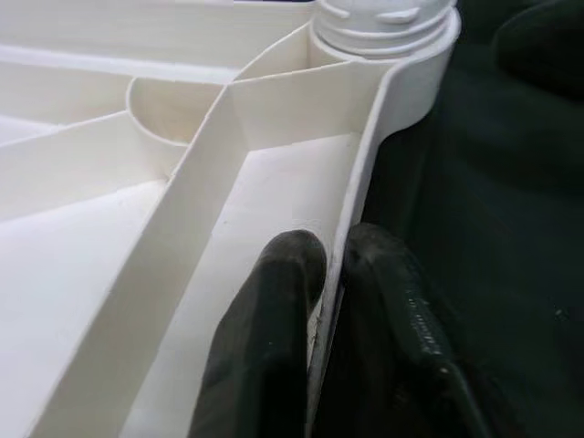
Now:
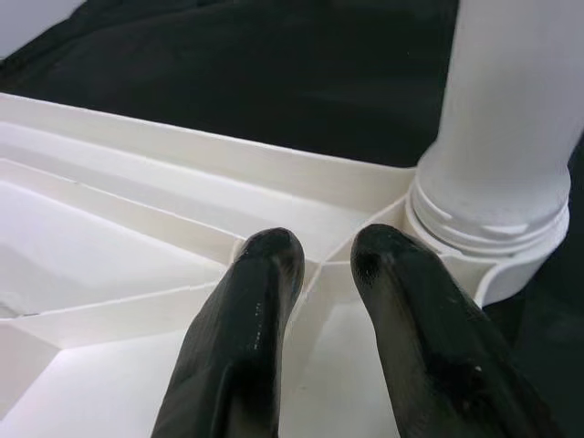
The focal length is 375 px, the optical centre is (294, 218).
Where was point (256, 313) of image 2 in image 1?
on the gripper
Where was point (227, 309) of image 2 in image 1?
on the gripper
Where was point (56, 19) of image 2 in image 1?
out of view
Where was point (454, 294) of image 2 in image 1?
on the gripper
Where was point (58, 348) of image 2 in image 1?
out of view
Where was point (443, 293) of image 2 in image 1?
on the gripper
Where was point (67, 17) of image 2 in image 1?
out of view
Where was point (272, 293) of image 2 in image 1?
on the gripper
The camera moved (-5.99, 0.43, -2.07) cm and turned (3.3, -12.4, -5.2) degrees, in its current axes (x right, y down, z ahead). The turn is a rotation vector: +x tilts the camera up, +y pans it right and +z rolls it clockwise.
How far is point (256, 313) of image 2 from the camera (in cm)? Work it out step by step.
Same point in image 1: it moves with the camera, so can't triangulate
Depth by eye ≈ 6.3 cm
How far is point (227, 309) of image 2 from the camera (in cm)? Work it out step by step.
Same point in image 1: it moves with the camera, so can't triangulate
Depth by eye ≈ 6.4 cm
